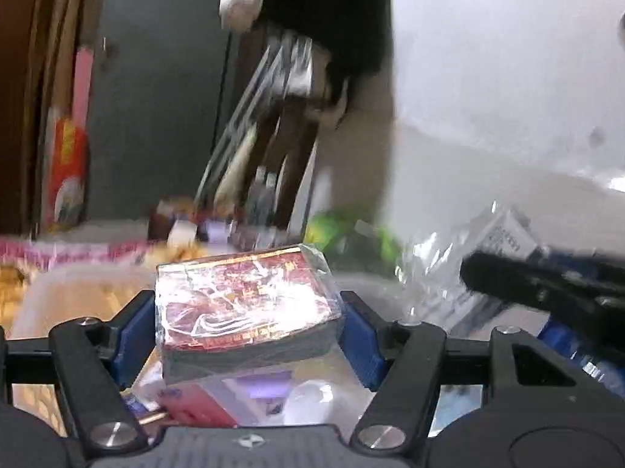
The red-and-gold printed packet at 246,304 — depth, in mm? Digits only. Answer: 133
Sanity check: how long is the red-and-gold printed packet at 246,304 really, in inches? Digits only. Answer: 2.2
